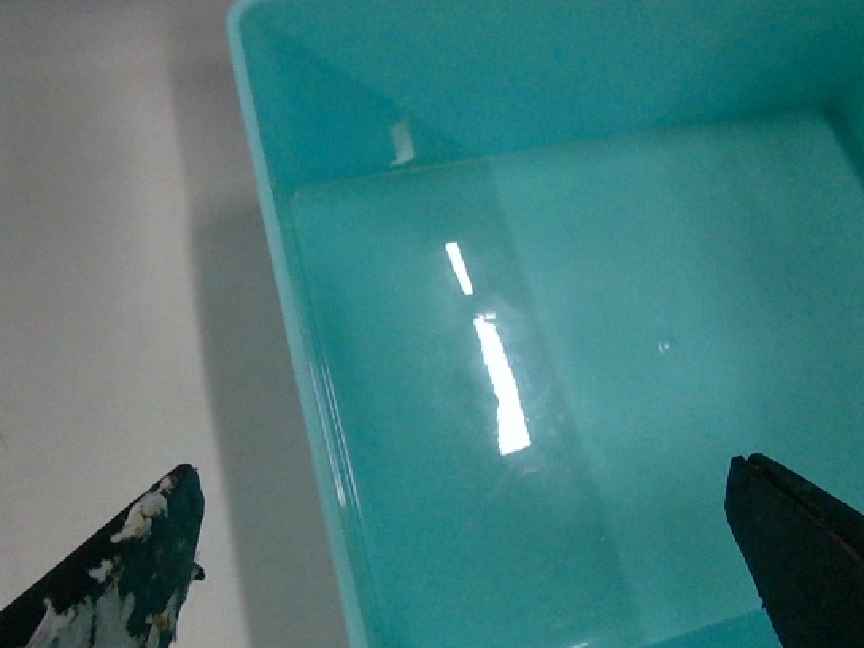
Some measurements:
Measured along the approach axis, the fingertips are short of the blue bin by 217 mm.
